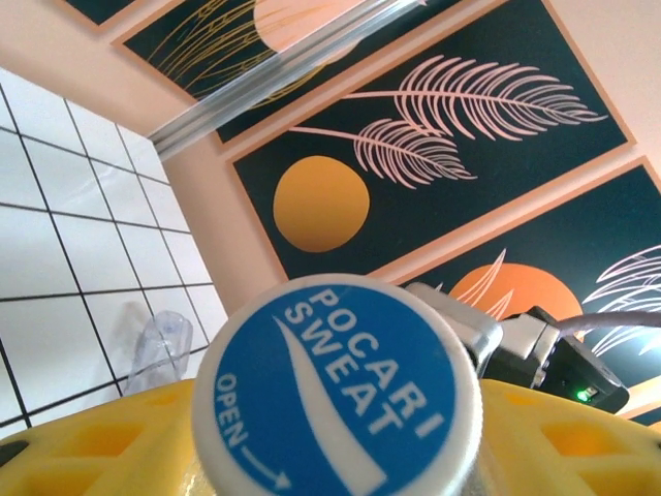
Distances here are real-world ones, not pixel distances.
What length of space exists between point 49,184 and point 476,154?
2.051 ft

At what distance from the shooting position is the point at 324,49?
0.74 metres

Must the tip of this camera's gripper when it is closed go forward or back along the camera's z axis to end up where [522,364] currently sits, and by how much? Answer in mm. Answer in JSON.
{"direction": "forward", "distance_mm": 57}

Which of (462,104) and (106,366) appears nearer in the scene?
(106,366)

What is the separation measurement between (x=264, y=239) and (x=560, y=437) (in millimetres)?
722

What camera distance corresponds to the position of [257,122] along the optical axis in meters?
0.78

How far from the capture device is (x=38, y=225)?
422 mm

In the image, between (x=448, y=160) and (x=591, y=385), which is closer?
(x=591, y=385)

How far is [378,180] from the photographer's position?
731mm

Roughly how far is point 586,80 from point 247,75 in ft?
1.90

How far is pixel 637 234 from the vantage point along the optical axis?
641mm

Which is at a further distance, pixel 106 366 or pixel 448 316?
pixel 106 366

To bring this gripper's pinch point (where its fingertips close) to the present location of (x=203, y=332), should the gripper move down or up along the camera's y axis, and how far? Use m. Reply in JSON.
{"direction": "down", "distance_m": 0.089}

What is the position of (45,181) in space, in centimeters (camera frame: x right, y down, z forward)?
(-32.3, -7.9, 46.2)

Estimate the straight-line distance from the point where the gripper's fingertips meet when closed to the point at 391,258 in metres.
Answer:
0.64

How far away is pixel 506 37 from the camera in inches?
27.05

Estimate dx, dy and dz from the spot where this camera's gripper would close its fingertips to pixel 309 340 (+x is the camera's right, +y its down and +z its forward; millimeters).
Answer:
(-5, -19, -23)

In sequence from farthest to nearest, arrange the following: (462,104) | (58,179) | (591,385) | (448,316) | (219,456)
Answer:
(462,104) > (58,179) > (591,385) > (448,316) > (219,456)

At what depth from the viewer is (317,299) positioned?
7.8 centimetres

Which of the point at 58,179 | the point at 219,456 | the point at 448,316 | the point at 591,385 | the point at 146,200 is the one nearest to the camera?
the point at 219,456

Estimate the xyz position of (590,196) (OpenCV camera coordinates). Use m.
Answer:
(0.425, -0.087, 0.657)

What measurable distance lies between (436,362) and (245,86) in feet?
2.57

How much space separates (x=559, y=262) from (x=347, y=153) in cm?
40.4

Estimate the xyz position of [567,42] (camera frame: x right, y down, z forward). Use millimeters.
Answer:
(395, -342, 667)

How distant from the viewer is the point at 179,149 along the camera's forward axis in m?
0.81

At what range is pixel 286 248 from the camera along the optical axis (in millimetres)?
762

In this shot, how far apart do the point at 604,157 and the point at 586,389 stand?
1.952 ft
